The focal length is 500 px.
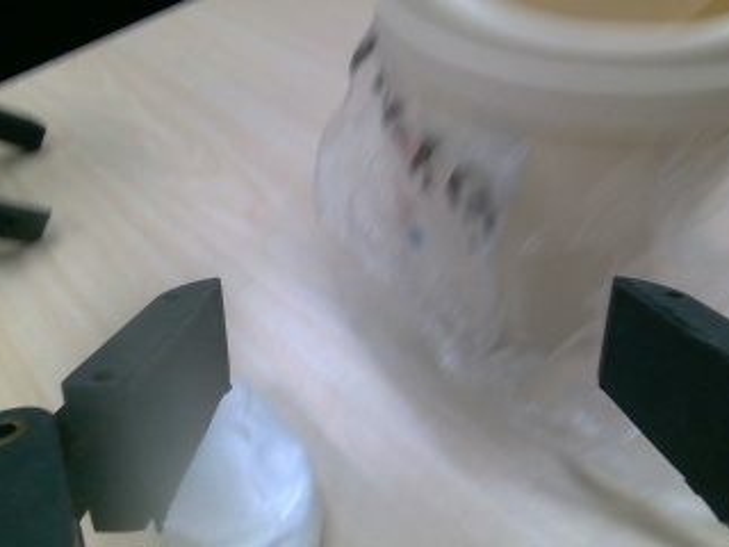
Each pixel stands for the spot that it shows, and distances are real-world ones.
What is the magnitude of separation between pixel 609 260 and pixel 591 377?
81 millimetres

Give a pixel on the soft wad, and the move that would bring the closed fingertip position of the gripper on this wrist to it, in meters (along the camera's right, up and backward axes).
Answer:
[247,479], offset (-0.052, -0.067, -0.064)

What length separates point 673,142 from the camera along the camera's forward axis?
12.8 cm

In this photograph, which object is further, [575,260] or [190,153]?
[190,153]

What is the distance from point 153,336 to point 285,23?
43.6 centimetres

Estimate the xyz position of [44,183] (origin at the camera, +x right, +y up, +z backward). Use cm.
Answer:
(-21.3, 6.0, -33.0)

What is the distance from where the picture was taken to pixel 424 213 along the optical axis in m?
0.17

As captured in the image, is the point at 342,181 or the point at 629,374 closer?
the point at 629,374

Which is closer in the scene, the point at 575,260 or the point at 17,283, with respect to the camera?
the point at 575,260

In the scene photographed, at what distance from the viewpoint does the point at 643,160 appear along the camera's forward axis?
0.13m

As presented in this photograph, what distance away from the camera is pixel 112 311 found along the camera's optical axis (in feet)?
0.85

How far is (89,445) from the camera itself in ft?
0.21

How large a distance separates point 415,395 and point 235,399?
0.08 m

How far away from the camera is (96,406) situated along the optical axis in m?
0.06

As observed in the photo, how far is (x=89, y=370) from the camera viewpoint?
0.221 feet

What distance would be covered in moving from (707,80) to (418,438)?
158 mm

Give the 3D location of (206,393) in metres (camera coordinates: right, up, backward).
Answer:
(-0.029, -0.022, -0.091)

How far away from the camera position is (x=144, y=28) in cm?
46.1
